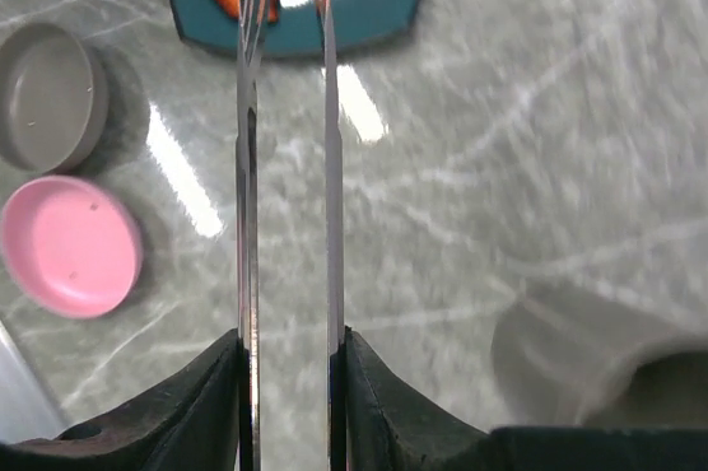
Euclidean distance to the teal plate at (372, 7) from fingertips: 28.7 cm
Euclidean distance to the grey dish at (47, 87) from fingertips: 35.9 cm
